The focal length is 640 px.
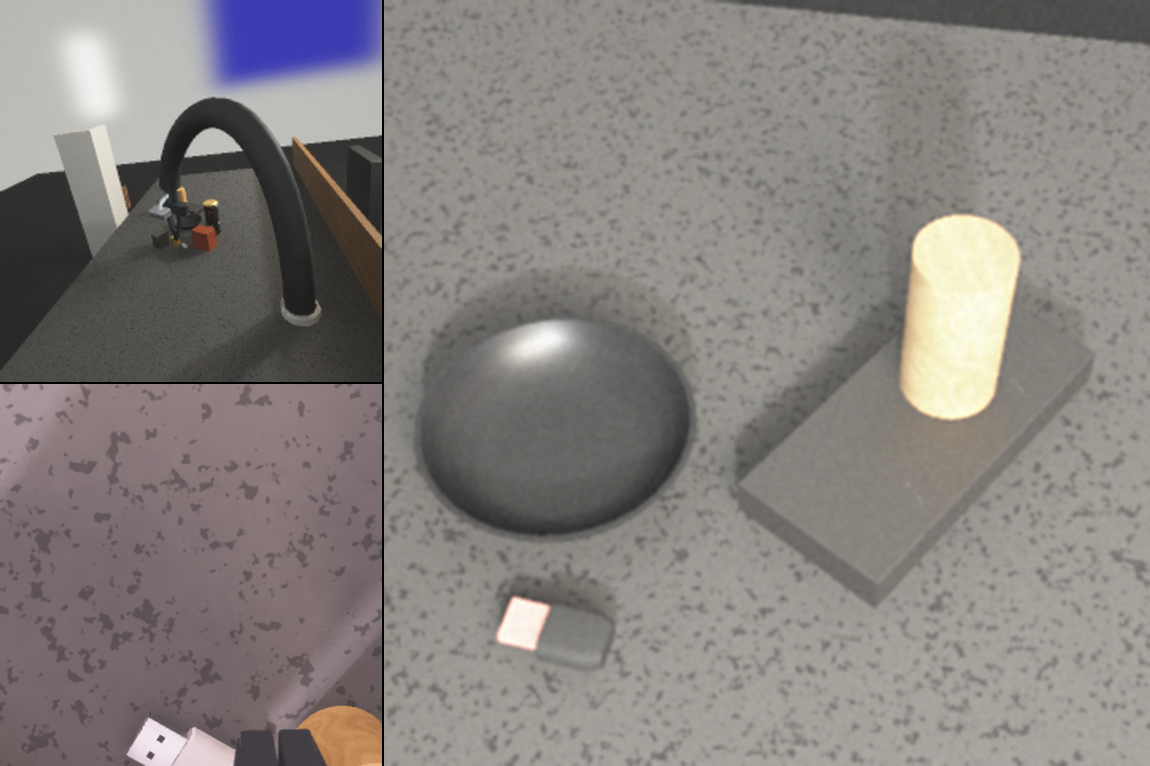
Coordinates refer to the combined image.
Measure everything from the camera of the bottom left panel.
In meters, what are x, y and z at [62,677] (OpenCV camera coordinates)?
(-0.034, 0.027, 0.172)

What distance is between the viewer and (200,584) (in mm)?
167

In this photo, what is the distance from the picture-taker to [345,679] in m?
0.171

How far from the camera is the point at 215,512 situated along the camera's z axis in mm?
163

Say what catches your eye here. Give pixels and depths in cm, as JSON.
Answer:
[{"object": "plug", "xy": [185, 761], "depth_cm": 16.8}]

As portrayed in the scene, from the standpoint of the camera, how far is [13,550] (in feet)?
0.543

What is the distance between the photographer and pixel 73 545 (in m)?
0.165

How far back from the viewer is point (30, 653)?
170 millimetres

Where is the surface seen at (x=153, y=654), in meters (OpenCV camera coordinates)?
(-0.010, 0.021, 0.170)

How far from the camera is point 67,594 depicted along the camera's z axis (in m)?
0.167

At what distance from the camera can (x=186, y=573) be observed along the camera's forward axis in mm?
166
